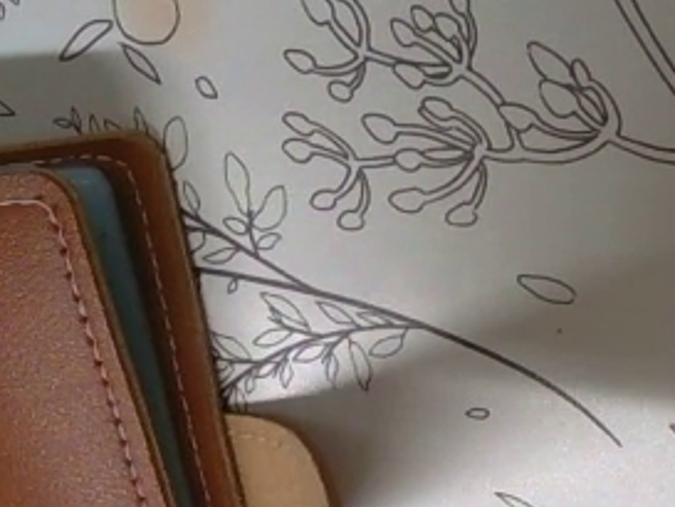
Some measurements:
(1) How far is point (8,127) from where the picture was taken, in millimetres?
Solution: Depth: 134 millimetres.
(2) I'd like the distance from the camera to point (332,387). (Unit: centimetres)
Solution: Roughly 12.9 centimetres from the viewpoint.
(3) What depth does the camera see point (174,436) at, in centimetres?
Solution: I'd estimate 12.6 centimetres.
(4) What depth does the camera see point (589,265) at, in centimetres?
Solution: Depth: 11.1 centimetres.
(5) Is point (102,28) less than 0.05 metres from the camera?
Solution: no
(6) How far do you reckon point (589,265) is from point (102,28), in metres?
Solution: Approximately 0.066 metres.
